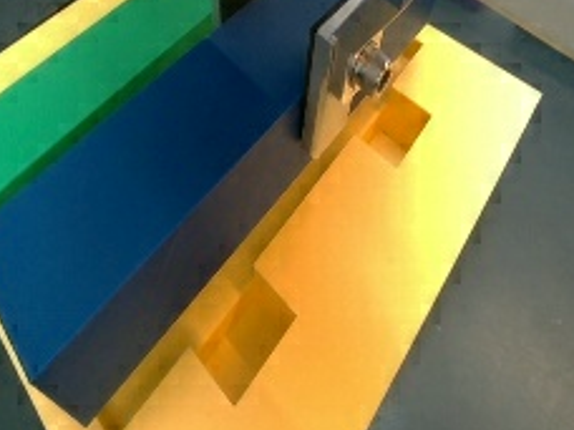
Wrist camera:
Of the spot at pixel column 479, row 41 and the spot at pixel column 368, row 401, the spot at pixel column 479, row 41 is lower.
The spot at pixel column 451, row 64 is 5.3 cm above the table.
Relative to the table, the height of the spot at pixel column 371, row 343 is 5.3 cm.
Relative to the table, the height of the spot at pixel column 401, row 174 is 5.3 cm.
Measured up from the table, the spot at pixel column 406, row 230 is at 5.3 cm.
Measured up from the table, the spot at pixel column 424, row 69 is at 5.3 cm.
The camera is 19.3 cm above the table.
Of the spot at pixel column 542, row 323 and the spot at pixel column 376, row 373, the spot at pixel column 542, row 323 is lower.
